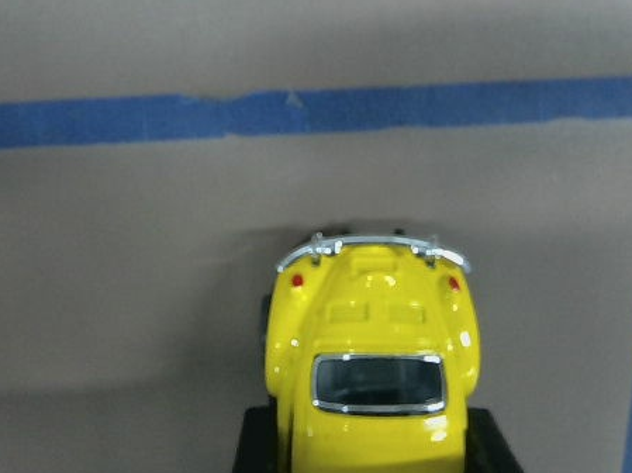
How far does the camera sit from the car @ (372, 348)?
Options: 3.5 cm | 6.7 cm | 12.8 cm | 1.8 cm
12.8 cm
